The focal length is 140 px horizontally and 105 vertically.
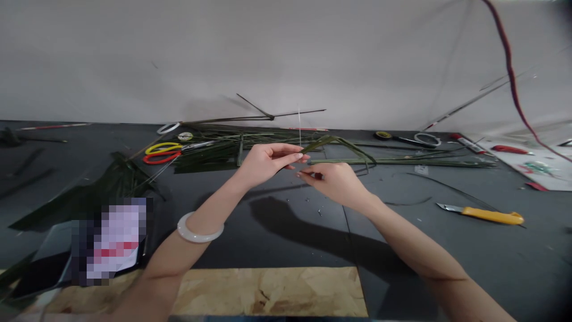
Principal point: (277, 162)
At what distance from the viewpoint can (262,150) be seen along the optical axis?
0.681 feet

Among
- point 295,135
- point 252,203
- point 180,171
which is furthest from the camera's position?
point 295,135

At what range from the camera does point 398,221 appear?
0.671ft

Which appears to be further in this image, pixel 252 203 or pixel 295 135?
pixel 295 135

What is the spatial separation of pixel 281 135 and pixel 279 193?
27.8 centimetres

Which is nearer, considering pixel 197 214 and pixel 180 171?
pixel 197 214

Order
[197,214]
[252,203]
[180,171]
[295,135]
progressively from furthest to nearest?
1. [295,135]
2. [180,171]
3. [252,203]
4. [197,214]

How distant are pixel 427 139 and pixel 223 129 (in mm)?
812

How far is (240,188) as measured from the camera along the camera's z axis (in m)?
0.197

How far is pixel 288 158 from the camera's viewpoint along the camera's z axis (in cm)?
21.4

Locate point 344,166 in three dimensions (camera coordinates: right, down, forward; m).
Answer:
(0.098, 0.008, 0.206)

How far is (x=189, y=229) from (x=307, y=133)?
509 millimetres

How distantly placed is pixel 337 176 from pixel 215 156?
1.189 ft

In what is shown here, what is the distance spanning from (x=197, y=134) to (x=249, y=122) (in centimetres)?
19.7

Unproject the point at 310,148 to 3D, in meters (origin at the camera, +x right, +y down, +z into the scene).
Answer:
(0.051, -0.030, 0.219)

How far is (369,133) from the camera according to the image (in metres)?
0.579

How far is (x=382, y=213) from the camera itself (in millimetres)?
200

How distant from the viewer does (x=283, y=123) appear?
21.80 inches

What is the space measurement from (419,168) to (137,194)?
0.822 m

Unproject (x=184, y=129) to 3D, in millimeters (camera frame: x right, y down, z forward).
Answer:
(-364, -170, 552)

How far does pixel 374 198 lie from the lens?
0.205 meters

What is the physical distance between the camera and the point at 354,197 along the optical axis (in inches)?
7.74
